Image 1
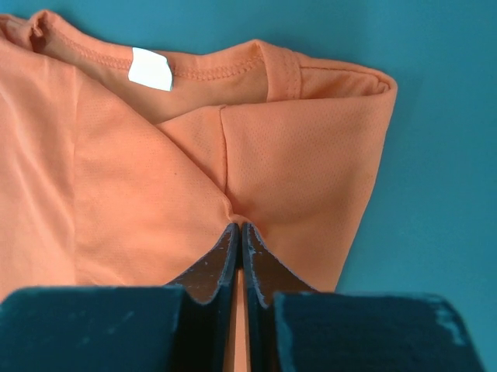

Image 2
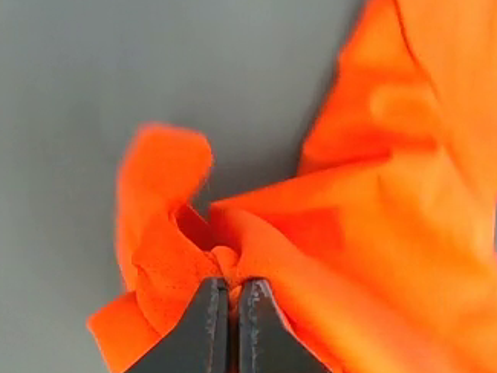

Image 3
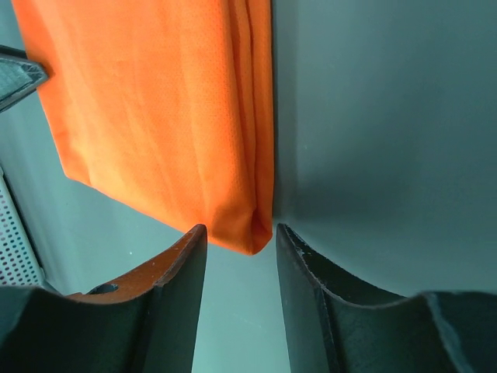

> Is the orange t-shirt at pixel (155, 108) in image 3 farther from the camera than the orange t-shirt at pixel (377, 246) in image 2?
No.
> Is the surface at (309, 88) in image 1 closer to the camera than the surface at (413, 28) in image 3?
No.
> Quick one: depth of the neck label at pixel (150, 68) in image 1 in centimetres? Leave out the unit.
15.5
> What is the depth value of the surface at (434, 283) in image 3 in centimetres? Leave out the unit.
11.7
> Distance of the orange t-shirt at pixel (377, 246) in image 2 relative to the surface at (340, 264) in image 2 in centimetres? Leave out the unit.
2.4
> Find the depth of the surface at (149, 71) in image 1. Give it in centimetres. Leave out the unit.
15.6
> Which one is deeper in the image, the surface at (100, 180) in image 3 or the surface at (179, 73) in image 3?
surface at (100, 180) in image 3
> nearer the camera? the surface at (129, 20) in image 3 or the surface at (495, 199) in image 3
surface at (495, 199) in image 3
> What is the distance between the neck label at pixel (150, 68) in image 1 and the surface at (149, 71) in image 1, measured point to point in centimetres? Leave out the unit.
0.2
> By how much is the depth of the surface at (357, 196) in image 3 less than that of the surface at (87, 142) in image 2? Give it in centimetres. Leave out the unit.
17.9
